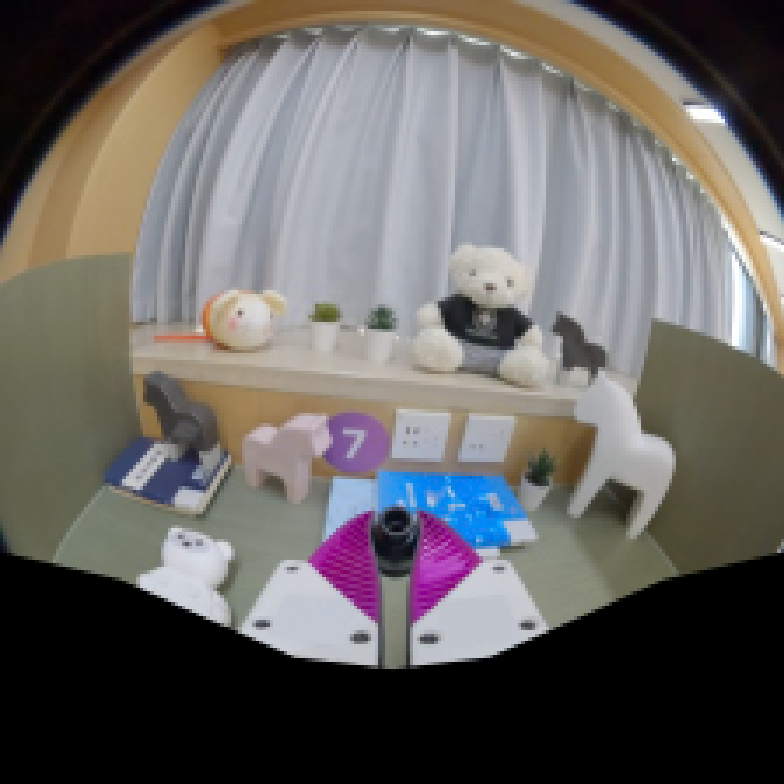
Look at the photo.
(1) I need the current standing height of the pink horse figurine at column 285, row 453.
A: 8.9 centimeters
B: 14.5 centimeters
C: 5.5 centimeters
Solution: B
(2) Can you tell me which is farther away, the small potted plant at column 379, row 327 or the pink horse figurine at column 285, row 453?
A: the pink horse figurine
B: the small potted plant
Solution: B
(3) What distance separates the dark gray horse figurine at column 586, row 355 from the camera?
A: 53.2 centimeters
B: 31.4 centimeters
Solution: A
